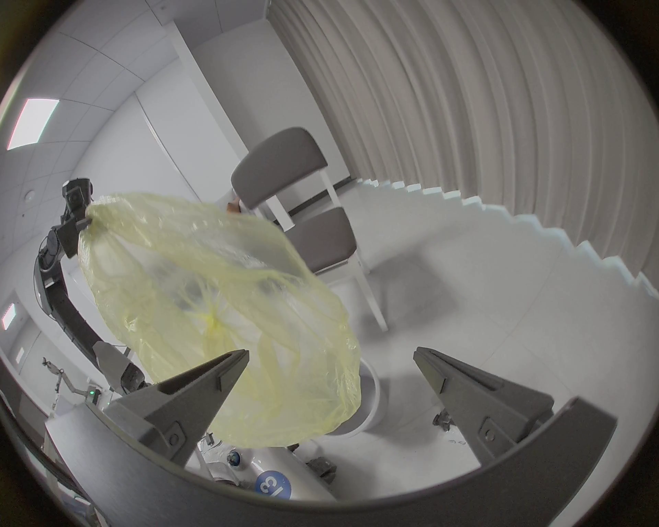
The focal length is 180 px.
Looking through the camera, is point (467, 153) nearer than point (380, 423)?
No

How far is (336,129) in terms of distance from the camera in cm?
198.7

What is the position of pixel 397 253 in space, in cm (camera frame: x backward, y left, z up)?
(-98.3, -39.5, 6.0)

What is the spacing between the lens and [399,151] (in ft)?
4.396

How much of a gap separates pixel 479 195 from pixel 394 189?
0.904 m

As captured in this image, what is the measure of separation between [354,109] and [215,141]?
5.578 ft

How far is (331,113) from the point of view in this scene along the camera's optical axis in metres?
1.804

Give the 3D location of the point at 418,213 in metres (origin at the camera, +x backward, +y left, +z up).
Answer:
(-1.186, -0.655, 0.370)

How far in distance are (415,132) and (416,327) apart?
4.410ft

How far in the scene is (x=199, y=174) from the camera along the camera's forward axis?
186.7cm

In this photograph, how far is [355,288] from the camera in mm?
941

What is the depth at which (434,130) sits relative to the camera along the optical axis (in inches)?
35.29

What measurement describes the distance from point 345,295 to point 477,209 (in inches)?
39.66

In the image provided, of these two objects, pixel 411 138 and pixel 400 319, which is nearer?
pixel 400 319

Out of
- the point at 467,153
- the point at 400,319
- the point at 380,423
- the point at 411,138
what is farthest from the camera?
the point at 411,138

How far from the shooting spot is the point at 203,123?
1565mm

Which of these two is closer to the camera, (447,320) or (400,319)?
(447,320)

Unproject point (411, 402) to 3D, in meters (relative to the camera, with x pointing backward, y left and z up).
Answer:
(-0.445, -0.264, -0.438)

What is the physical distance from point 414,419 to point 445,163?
144.7 centimetres

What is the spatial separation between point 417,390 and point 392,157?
178.3 centimetres

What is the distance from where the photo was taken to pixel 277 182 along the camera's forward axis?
2.140 ft

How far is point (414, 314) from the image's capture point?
26.41 inches

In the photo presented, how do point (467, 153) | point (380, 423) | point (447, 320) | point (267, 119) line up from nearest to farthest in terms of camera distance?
point (380, 423) < point (447, 320) < point (467, 153) < point (267, 119)
